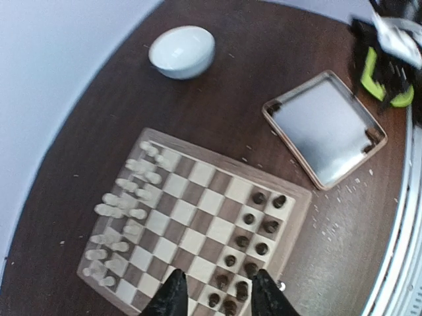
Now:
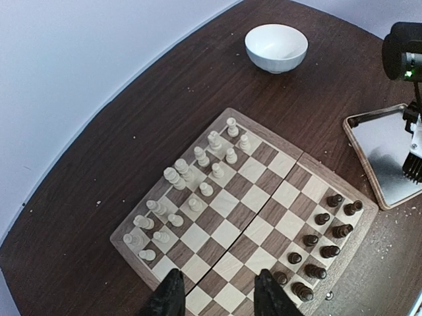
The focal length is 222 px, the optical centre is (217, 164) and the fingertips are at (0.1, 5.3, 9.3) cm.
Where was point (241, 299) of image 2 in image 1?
[194, 306]
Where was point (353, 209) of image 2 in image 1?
[278, 203]
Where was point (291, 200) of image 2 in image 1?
[216, 206]
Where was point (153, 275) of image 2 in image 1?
[118, 298]
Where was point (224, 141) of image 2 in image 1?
[146, 164]
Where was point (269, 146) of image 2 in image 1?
[187, 158]
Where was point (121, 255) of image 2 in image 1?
[90, 286]
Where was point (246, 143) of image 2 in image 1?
[163, 162]
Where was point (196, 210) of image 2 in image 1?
[135, 234]
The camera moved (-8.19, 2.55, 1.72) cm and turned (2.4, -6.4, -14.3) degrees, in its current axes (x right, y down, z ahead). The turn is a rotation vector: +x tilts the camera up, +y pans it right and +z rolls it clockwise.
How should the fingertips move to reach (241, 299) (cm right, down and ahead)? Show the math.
Match in image 1: (194, 306)
Lens distortion: too large to triangulate
Depth ≈ 24.3 cm
Right of the camera ≈ 3.1 cm
Down from the camera ≈ 17.0 cm
Offset = (right, down, depth) - fingertips = (3.1, 17.0, 24.3) - (0.1, 5.3, 9.3) = (3.0, 11.7, 15.0) cm
Is that point where the fingertips would close? no
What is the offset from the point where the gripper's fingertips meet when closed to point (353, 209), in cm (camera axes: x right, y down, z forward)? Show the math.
Match in image 1: (278, 203)
Lens distortion: too large to triangulate
Depth ≈ 24.1 cm
Right of the camera ≈ 17.1 cm
Down from the camera ≈ 5.7 cm
Offset = (right, down, depth) - fingertips = (17.1, 5.7, 24.1) - (0.1, 5.3, 9.3) = (17.0, 0.4, 14.8) cm
Is that point where the fingertips would close? no
